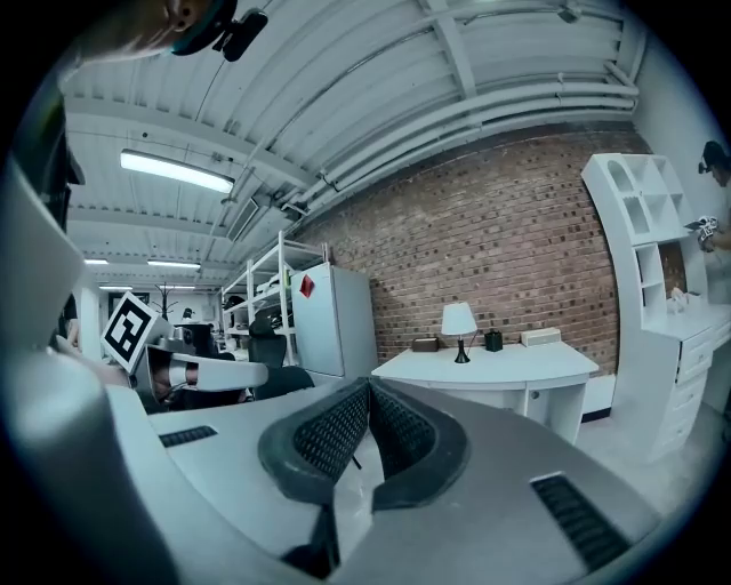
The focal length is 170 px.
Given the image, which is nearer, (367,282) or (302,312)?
(302,312)

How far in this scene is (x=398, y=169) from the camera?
5.266ft

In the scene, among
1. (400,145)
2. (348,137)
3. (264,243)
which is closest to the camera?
(400,145)

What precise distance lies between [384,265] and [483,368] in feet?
3.995

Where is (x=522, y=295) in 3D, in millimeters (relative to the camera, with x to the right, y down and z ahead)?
(1131, 7, 1029)

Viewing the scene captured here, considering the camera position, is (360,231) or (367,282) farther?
(360,231)

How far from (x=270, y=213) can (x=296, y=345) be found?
1.809 meters

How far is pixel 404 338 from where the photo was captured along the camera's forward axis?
5.083 feet

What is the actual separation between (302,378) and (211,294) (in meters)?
6.439

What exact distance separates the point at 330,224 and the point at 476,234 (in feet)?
5.590

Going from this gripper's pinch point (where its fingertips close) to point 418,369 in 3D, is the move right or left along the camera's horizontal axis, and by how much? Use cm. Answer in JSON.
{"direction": "right", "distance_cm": 31.2}

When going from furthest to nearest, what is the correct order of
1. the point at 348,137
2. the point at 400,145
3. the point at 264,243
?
the point at 264,243
the point at 348,137
the point at 400,145

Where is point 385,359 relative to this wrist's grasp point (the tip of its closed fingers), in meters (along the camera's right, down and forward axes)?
(0.170, 0.592, 1.545)

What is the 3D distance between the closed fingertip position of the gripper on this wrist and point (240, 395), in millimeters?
173

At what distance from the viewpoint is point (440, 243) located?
1.385 metres

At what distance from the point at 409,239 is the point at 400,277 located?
0.363m

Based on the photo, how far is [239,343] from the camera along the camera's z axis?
3.280m

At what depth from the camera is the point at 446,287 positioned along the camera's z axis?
1.362 m

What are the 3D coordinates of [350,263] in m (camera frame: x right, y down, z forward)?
(-0.216, -0.353, 1.934)

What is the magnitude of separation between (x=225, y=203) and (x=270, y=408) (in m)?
2.424

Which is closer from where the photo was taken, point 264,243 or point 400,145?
point 400,145

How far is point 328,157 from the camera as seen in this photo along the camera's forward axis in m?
1.678

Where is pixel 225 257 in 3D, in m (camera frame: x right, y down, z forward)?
(-3.763, -0.966, 3.721)

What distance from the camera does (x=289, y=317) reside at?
5.461ft

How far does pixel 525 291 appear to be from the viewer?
101.4 centimetres

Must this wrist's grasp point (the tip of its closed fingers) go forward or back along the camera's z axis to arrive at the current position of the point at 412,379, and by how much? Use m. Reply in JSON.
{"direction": "forward", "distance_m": 0.770}

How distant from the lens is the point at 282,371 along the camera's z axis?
3.592ft
